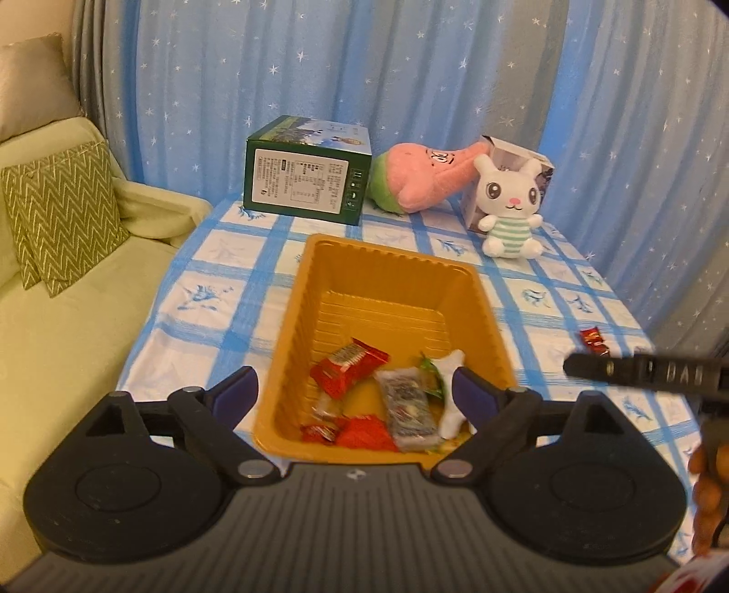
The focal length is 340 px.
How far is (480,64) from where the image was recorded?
2.121ft

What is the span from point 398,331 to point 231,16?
3.176ft

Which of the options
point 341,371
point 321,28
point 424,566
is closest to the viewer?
point 424,566

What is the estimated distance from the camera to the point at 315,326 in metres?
0.37

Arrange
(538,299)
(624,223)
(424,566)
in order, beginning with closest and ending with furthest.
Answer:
(424,566), (538,299), (624,223)

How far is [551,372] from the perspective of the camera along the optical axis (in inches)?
14.91

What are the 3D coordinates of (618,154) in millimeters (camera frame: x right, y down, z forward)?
(679, -345, 630)

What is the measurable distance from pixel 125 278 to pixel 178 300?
667 millimetres

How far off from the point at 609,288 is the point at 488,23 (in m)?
0.68

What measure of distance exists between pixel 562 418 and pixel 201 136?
3.855 feet

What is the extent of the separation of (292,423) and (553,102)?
0.90 m

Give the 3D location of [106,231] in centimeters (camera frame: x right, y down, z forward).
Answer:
(-79.7, -18.4, 86.5)

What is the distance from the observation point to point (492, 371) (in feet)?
0.99

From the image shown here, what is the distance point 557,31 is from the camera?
1.686ft

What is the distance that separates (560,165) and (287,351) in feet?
2.82

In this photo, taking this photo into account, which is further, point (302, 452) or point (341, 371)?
point (341, 371)

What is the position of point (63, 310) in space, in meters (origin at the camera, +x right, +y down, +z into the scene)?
(-0.804, 0.061, 0.677)

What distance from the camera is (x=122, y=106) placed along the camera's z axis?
2.890 feet

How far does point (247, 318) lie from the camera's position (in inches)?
14.34

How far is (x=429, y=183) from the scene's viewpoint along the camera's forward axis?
1.909ft

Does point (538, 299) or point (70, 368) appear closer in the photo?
point (538, 299)

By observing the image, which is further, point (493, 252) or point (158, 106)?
point (158, 106)

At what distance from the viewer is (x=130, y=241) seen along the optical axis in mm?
962
